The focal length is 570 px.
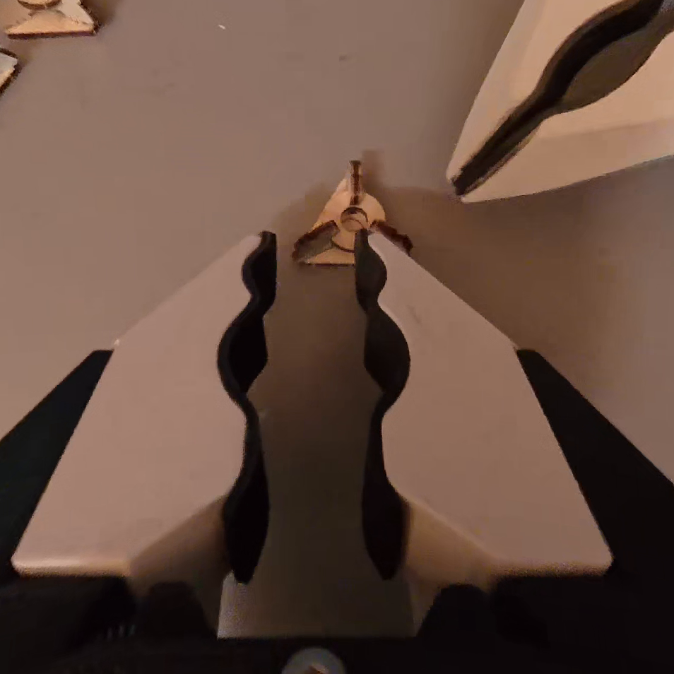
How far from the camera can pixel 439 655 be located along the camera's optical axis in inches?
2.16

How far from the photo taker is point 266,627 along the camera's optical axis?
147 millimetres

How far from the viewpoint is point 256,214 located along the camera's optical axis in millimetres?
166

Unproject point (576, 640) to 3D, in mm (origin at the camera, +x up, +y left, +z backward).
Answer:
(-30, -24, -60)

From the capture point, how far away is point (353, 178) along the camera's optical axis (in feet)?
0.537

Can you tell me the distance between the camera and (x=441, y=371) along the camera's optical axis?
0.092 meters

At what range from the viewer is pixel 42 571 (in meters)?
0.064

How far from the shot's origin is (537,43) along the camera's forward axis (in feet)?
0.353

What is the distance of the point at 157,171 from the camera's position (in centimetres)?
16.6

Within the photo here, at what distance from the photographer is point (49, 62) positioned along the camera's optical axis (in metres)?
0.170
